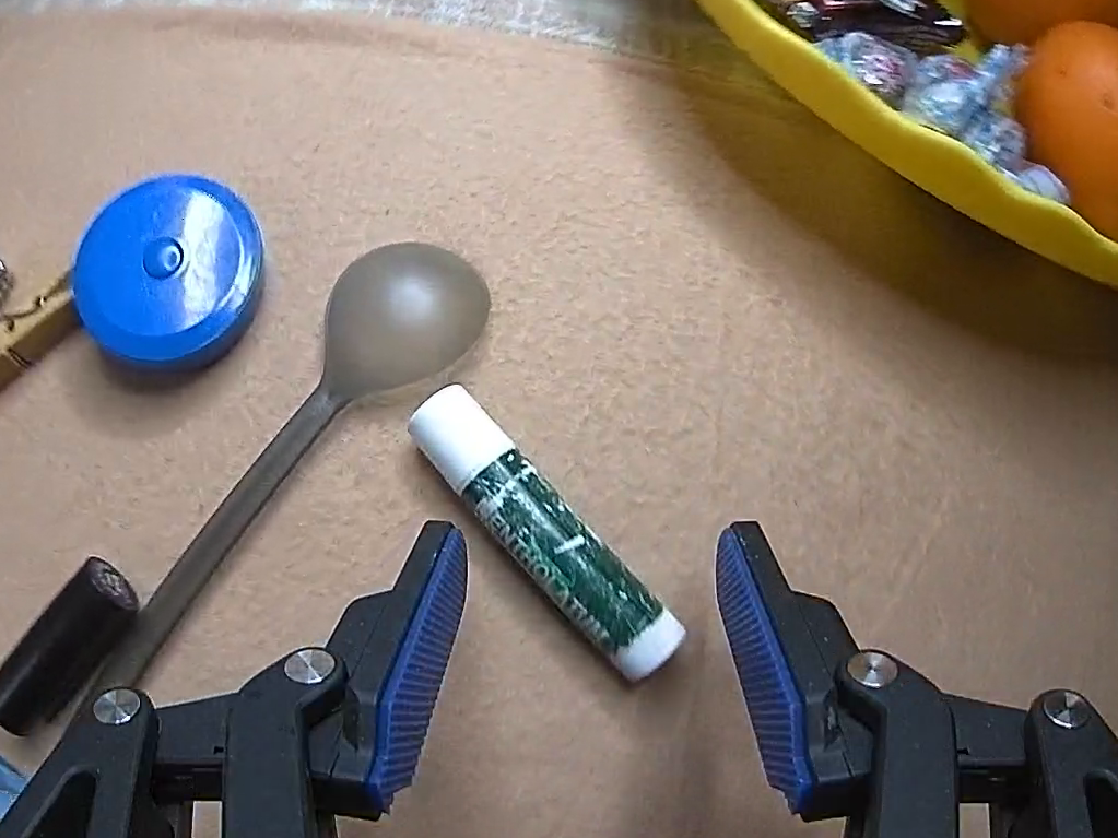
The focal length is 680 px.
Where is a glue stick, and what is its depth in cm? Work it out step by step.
Pixel: (613, 609)
Opposite edges: (423, 403), (662, 662)
Size in the image = √((662 - 423)² + (662 - 403)²) = 352 px
Physical size ≈ 7.0 cm
Depth = focal length · physical size / size in the image = 680 · 7.0 / 352 = 13.5 cm
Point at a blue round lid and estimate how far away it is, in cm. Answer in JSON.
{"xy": [169, 263], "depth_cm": 13.5}
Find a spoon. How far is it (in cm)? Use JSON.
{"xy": [407, 308], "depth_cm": 14.8}
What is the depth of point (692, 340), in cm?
16.1
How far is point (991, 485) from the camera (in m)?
0.16
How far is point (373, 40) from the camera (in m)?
0.18
